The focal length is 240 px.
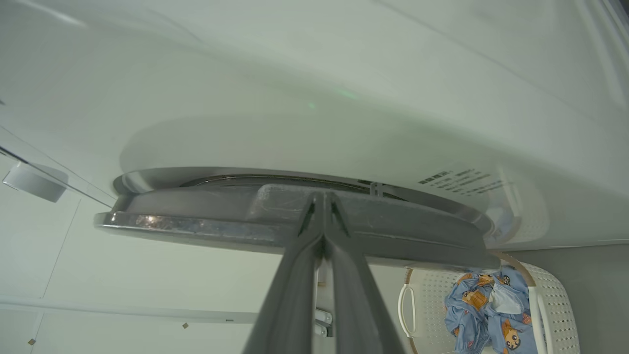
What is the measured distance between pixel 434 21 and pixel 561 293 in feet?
1.670

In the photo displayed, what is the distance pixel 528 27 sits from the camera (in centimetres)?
12.9

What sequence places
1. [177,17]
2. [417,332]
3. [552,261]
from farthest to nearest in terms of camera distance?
[417,332] > [552,261] > [177,17]

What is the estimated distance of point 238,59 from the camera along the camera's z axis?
8.0 cm

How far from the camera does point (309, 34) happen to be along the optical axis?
81mm

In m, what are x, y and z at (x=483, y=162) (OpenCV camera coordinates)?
(0.082, -0.016, 0.113)

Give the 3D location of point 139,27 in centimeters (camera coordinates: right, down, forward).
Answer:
(-5.4, -5.3, 7.4)

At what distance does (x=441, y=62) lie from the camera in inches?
3.82

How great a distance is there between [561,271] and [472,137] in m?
0.492

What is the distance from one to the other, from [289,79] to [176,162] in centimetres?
9.4

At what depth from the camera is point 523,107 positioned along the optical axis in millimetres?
110

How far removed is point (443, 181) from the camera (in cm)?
13.1

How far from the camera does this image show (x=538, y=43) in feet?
0.421

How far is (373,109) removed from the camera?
91 millimetres

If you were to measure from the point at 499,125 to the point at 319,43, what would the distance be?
85 millimetres

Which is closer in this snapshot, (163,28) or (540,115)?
(163,28)

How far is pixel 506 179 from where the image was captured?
0.411ft

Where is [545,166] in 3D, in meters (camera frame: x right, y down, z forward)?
(0.115, -0.014, 0.113)

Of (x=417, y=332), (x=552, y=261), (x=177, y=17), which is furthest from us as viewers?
(x=417, y=332)

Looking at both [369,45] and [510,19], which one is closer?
[369,45]

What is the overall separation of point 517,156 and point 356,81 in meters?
0.085

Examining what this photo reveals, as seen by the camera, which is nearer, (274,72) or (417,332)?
(274,72)

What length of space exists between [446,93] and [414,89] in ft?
0.051
